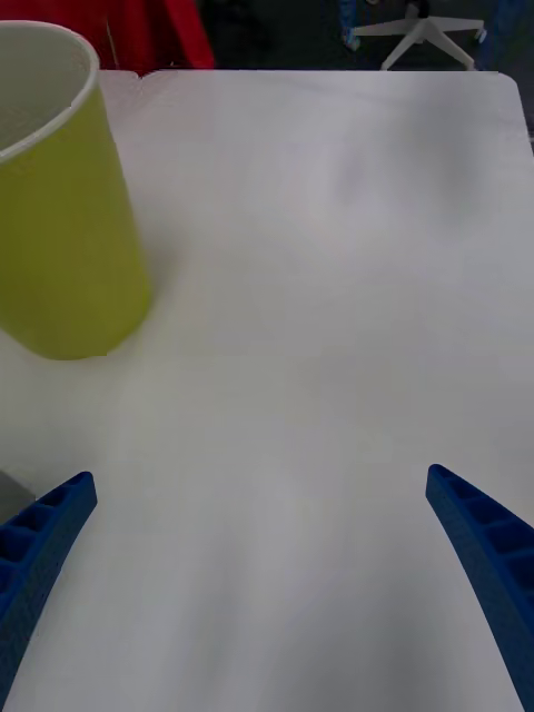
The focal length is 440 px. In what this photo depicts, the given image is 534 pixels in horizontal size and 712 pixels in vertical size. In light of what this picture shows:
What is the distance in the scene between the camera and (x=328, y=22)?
250.5cm

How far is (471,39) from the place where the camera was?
223.7 centimetres

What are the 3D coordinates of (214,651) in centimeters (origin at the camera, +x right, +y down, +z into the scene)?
(-3.6, 20.7, 30.7)

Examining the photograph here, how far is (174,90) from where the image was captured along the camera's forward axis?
0.711 metres

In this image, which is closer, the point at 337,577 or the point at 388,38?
the point at 337,577

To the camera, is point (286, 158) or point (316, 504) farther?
point (286, 158)

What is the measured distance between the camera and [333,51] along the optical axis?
234.1 centimetres

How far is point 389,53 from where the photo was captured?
7.373 feet

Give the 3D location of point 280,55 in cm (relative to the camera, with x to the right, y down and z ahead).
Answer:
(8.4, -166.8, 238.2)

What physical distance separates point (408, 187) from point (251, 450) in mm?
387

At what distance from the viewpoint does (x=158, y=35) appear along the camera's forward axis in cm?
75.0

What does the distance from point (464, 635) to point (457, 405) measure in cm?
17.9

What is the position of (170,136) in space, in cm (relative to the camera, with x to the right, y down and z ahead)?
(-14.0, -32.9, 64.4)

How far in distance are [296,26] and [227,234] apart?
268.4cm

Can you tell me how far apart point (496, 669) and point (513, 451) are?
0.160 m

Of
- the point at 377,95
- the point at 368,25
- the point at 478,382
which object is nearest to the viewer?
the point at 478,382

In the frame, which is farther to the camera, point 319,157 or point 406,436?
point 319,157

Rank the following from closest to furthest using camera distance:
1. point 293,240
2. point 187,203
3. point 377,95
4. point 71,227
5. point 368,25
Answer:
1. point 71,227
2. point 293,240
3. point 187,203
4. point 377,95
5. point 368,25

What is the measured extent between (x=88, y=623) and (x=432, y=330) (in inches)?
15.32

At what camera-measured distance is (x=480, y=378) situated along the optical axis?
1.323 feet

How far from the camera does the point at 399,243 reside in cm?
49.8

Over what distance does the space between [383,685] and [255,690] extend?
0.086m

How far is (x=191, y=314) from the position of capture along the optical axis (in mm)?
468
